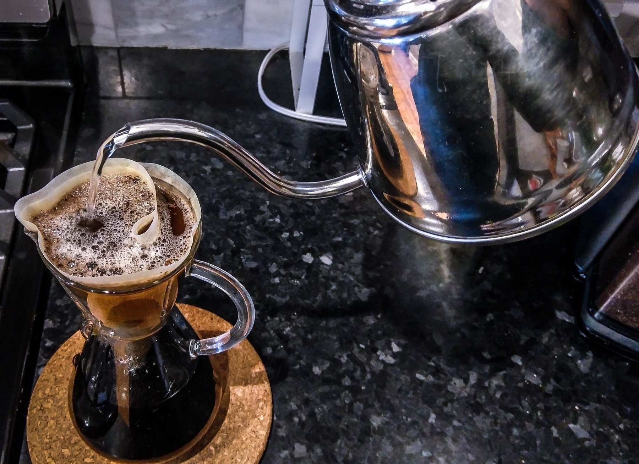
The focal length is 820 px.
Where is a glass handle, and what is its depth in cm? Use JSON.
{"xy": [239, 304], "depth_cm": 55.6}
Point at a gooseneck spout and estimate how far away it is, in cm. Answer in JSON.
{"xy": [230, 155], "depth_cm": 48.8}
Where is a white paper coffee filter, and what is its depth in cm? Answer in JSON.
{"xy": [144, 238], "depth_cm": 50.1}
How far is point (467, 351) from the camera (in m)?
0.677
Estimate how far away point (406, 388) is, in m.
0.649
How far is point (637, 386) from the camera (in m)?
0.672
